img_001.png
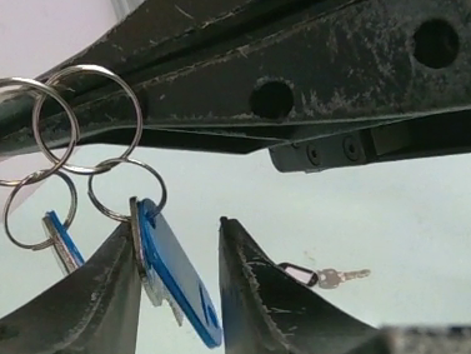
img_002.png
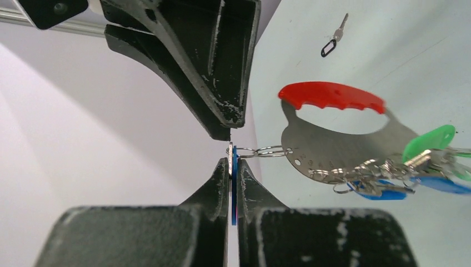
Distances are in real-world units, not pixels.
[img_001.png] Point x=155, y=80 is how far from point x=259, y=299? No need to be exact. 2in
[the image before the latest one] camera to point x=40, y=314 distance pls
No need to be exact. 3in
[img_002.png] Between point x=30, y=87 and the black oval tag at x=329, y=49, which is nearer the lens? the black oval tag at x=329, y=49
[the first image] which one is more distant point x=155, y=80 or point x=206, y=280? point x=206, y=280
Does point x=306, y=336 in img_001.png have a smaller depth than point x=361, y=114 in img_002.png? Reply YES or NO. YES
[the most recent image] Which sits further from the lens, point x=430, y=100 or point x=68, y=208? point x=68, y=208
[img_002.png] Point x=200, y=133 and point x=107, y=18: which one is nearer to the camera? point x=107, y=18
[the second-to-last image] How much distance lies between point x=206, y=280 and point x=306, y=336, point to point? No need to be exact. 20in
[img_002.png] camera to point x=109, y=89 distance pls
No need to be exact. 30in
